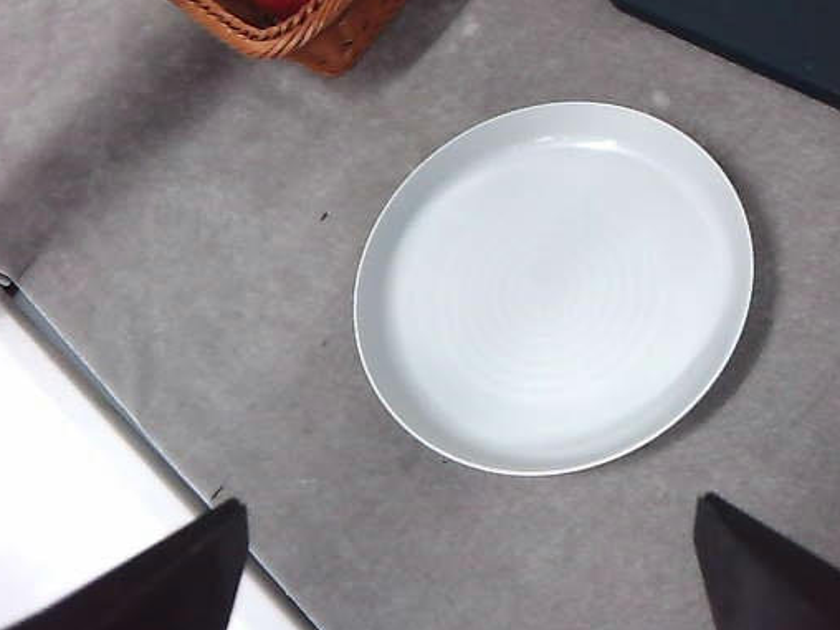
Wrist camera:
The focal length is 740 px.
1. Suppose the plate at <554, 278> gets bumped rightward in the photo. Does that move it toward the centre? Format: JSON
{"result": "no"}
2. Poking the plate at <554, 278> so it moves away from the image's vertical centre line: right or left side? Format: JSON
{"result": "left"}
